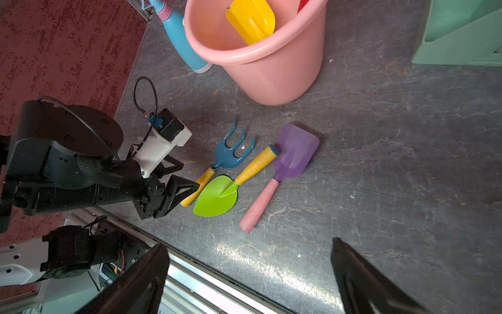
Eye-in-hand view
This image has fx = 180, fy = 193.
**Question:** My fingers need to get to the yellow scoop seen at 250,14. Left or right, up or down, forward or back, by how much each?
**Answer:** 0.1 centimetres to the right; 15.7 centimetres up; 33.9 centimetres forward

